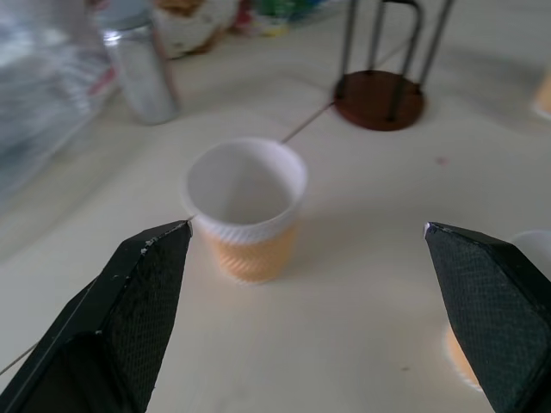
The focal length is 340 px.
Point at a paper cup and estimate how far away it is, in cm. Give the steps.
Location: (245, 185)
Opposite edges: (226, 272), (254, 138)
Apparent span = sqrt((254 - 226)^2 + (272 - 138)^2) = 137 px
Real span: about 9.4 cm
Distance from the camera = focal length * real span / apparent span = 340 * 9.4 / 137 = 23.3 cm
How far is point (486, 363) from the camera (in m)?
0.073
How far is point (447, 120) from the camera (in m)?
0.351
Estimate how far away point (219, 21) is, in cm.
42.3
